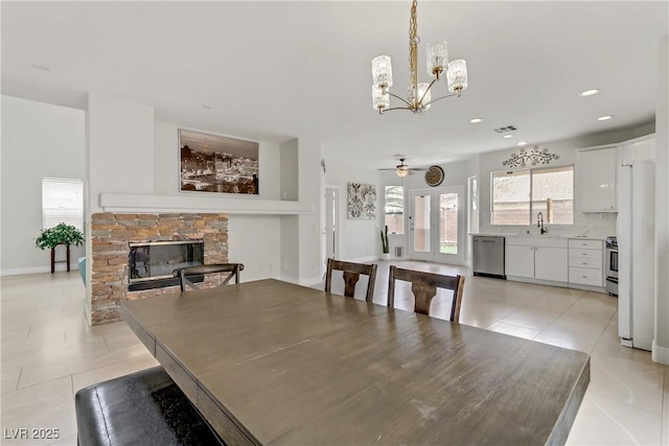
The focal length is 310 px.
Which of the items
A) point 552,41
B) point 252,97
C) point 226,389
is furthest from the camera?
point 252,97

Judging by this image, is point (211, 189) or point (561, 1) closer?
point (561, 1)

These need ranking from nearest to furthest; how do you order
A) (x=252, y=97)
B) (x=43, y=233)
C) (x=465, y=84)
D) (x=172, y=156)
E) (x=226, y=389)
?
1. (x=226, y=389)
2. (x=465, y=84)
3. (x=252, y=97)
4. (x=172, y=156)
5. (x=43, y=233)

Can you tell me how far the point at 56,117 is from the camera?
24.0ft

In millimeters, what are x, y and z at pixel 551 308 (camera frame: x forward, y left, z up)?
(4086, -2831, -1119)

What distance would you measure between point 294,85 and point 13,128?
24.4ft

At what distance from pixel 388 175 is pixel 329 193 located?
7.19 ft

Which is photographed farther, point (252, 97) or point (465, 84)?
point (252, 97)

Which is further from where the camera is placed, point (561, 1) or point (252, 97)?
point (252, 97)

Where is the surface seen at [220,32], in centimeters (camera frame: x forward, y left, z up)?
(236, 86, 143)

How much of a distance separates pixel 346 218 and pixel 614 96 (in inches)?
222

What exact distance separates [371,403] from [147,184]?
4.03 metres

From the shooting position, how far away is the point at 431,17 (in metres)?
2.16

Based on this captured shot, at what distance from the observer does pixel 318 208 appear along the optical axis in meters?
5.72

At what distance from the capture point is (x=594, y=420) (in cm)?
187

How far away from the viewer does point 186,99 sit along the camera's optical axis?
3.68m

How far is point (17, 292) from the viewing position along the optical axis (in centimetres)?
499

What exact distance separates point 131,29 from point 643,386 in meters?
4.51

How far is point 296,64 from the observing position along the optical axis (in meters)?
2.83

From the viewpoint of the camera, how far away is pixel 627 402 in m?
2.03

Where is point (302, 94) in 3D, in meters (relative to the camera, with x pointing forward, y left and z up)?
(3.52, 0.36, 1.44)

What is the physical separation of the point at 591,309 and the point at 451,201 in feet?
14.6

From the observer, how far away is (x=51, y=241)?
22.0 ft
